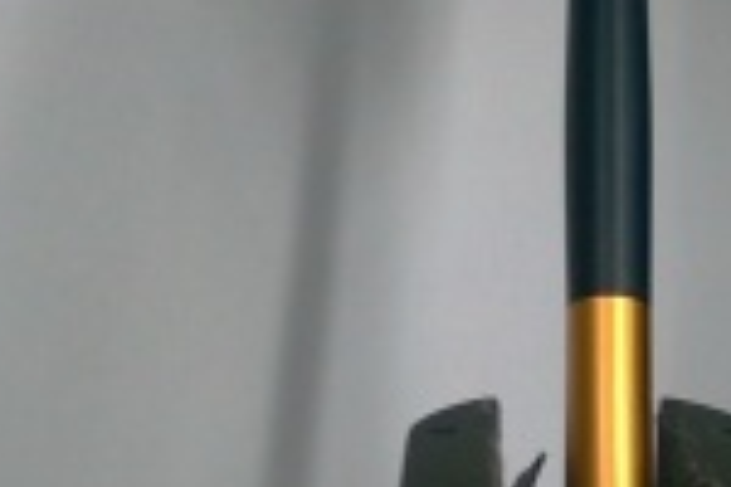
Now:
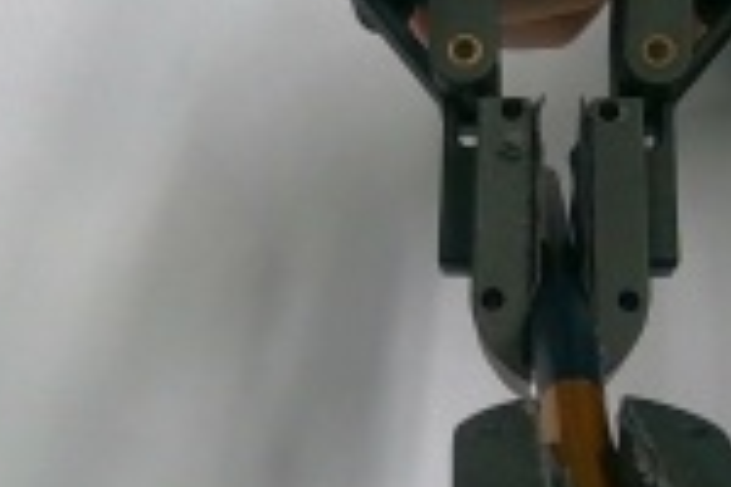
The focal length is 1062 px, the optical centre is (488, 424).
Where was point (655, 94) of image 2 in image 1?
moved
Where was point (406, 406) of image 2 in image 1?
[440, 61]
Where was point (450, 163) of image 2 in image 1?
moved
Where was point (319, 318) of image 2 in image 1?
out of view
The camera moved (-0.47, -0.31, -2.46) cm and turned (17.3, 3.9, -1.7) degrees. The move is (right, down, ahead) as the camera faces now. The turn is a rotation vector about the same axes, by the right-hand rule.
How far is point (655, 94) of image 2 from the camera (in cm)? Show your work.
Same point in image 1: it moved, so can't triangulate
Estimated depth: about 15.6 cm
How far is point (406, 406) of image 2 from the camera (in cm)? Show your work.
Same point in image 1: (440, 61)
Lens distortion: small
Corrected for the turn = (440, 61) rotated by (-17.3, -3.9, 1.7) degrees = (377, 392)
Disparity in x = 377 - 406 = -29 px
Pixels from centre = 377 - 488 = -111 px
Depth = (focal length * move right - pixels from centre * move ahead) / disparity = (1062 * (-0.47) - (-111) * (-2.46)) / (-29) = (-499.14 - 273.06) / (-29) = -772.2 / (-29) = 26.6 cm
